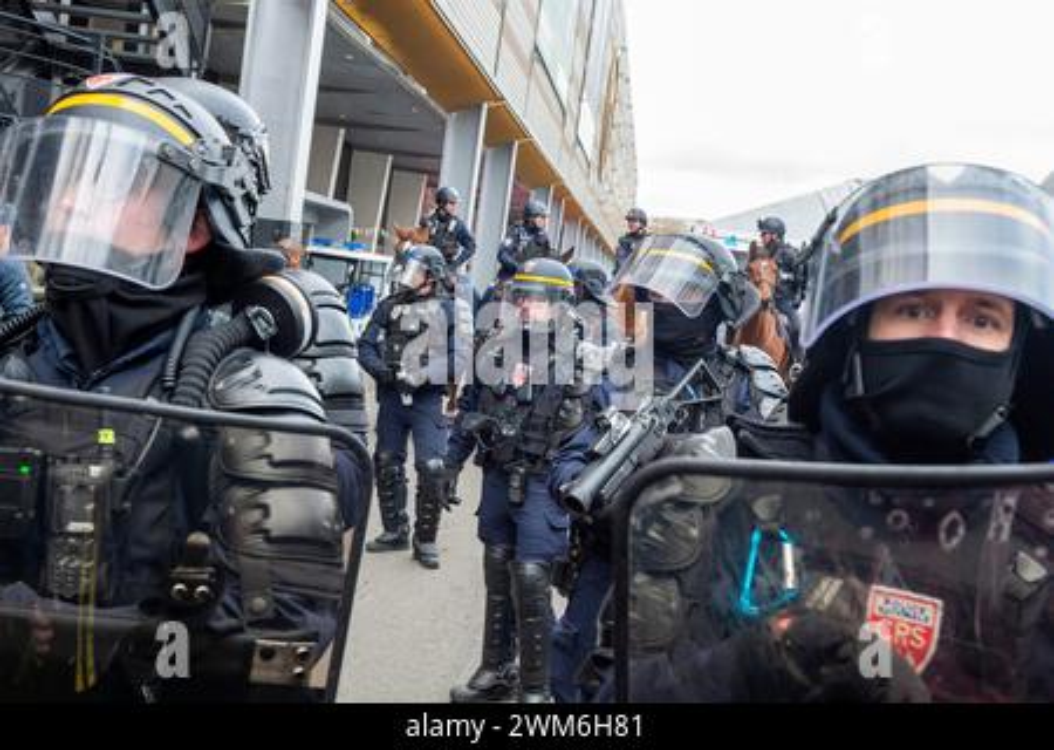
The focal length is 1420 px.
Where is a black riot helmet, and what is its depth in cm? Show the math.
Location: (242, 139)
Edges: (214, 85), (247, 237)
Apparent span = sqrt((247 - 214)**2 + (237 - 85)**2) = 156 px
True span ~ 26.0 cm
Distance from the camera = focal length * true span / apparent span = 1420 * 26.0 / 156 = 236.7 cm
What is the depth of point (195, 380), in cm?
190.0
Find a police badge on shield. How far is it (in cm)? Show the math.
Location: (905, 622)
Edges: (872, 587), (935, 652)
Apparent span = sqrt((935 - 872)**2 + (652 - 587)**2) = 91 px
True span ~ 9.6 cm
Distance from the camera = focal length * true span / apparent span = 1420 * 9.6 / 91 = 149.8 cm
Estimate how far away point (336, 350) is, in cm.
246.3
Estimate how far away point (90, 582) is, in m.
1.620
